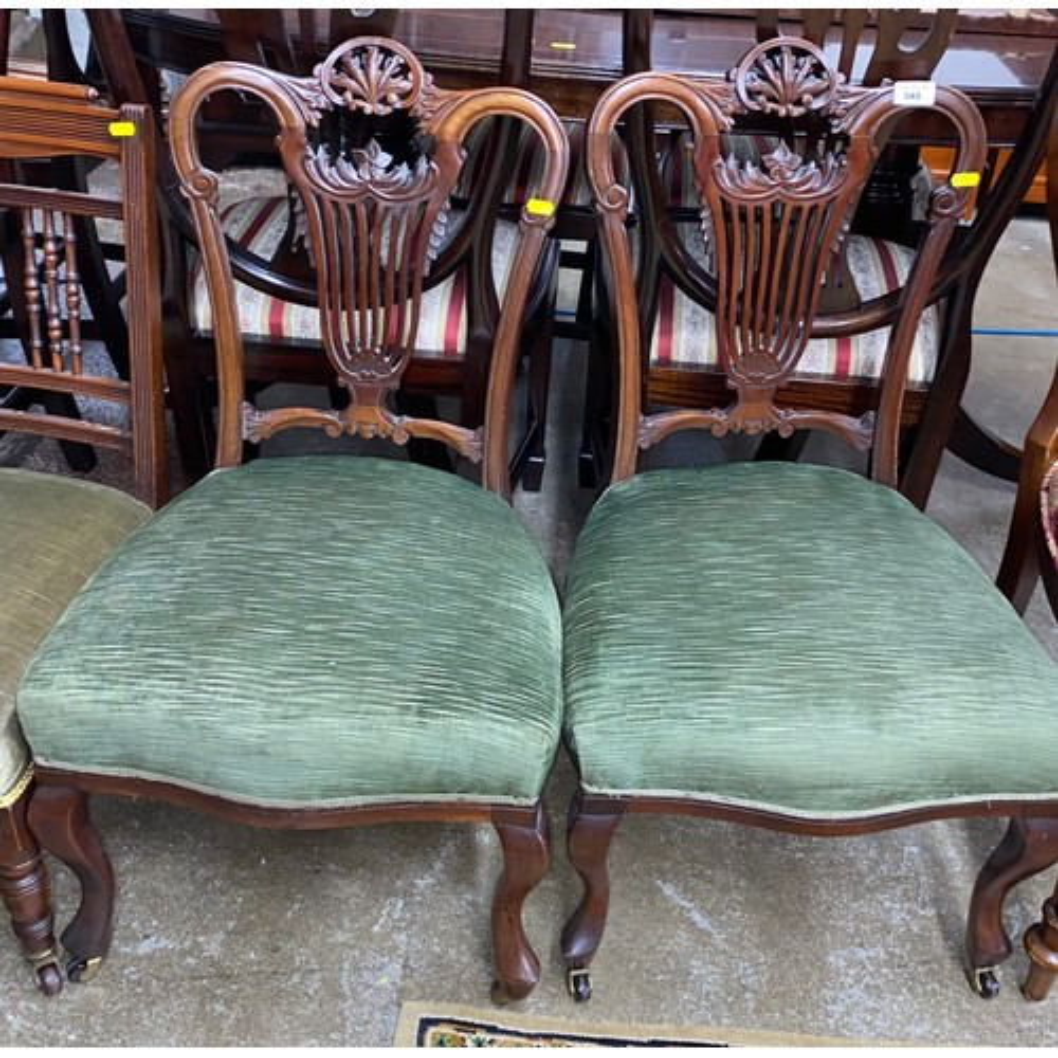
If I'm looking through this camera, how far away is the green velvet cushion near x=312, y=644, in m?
It's 1.510 meters away.
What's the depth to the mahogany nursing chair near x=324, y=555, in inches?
Looks like 63.5 inches.
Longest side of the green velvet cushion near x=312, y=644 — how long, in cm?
I make the green velvet cushion near x=312, y=644 about 49.0 centimeters.
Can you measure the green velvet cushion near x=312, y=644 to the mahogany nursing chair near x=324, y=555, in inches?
Around 5.2 inches, point to point.
